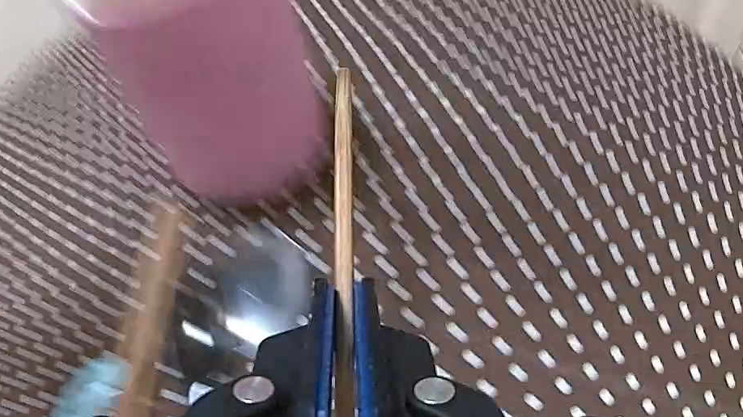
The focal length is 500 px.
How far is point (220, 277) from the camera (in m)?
0.190
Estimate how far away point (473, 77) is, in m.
0.237
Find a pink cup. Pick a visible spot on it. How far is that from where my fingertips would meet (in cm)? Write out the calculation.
Where the fingertips would meet: pixel (347, 306), depth ≈ 12.9 cm
Pink cup: pixel (207, 51), depth ≈ 15.1 cm
Forward = object depth − fingertip depth = 15.1 − 12.9 = 2.2 cm
Right of the fingertips ≈ -4.4 cm
Down from the fingertips ≈ -7.4 cm
Total distance = √(forward² + right² + down²) = √(2.2² + (-4.4)² + (-7.4)²) = 8.9 cm
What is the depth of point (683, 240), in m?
0.165
